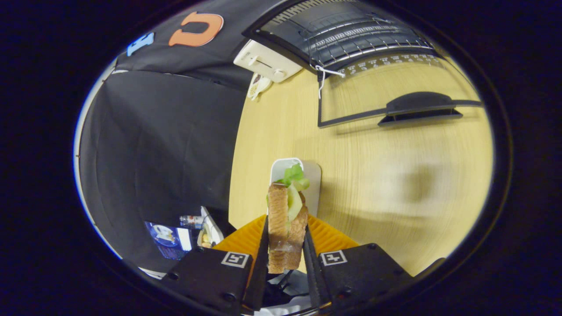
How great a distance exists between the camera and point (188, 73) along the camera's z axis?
1.612ft

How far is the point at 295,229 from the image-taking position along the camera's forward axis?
0.325 ft

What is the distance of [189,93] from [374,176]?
879 mm

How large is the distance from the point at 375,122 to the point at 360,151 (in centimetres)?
5.2

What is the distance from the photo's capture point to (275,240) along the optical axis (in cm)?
9.3

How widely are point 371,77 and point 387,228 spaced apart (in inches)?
10.02

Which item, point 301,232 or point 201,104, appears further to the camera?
point 201,104

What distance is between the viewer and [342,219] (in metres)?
0.163

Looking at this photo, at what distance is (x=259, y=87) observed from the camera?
0.418 meters

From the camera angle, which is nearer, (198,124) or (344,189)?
(344,189)

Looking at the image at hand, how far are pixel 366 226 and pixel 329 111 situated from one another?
0.668ft

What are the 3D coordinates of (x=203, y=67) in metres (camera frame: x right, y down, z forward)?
(-0.436, -0.564, 0.484)

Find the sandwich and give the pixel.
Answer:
(285, 219)

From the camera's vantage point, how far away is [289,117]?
0.293 m

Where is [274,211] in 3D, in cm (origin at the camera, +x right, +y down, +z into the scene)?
(-0.9, 4.8, 10.6)

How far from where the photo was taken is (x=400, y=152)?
0.125m

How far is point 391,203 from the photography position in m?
0.120
